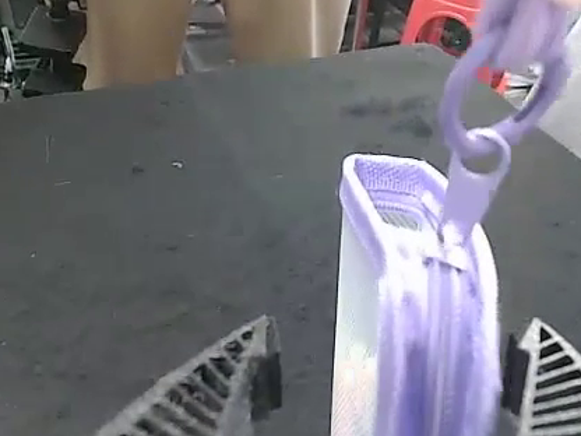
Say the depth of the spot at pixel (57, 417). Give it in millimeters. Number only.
347
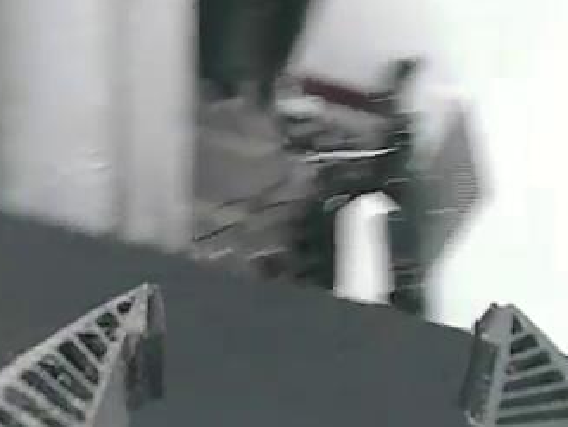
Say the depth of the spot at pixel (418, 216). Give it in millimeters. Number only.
1385
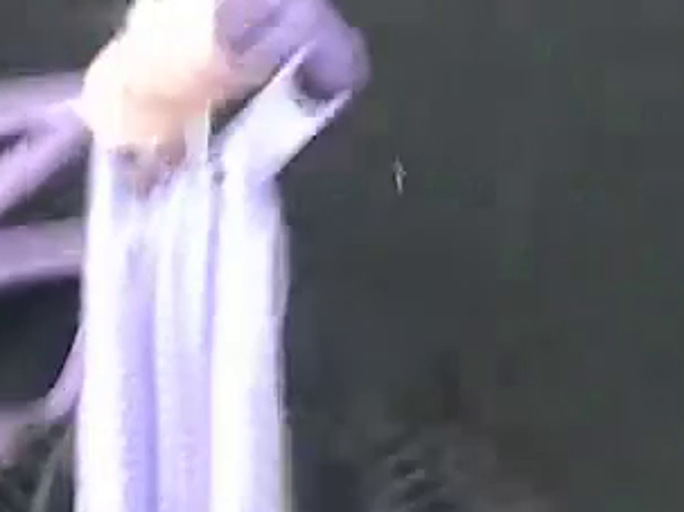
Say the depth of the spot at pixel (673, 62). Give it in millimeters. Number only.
261
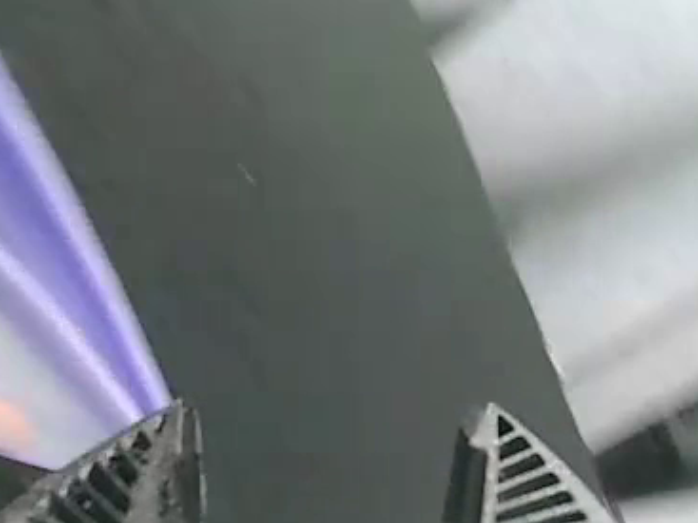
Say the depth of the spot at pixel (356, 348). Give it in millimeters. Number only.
444
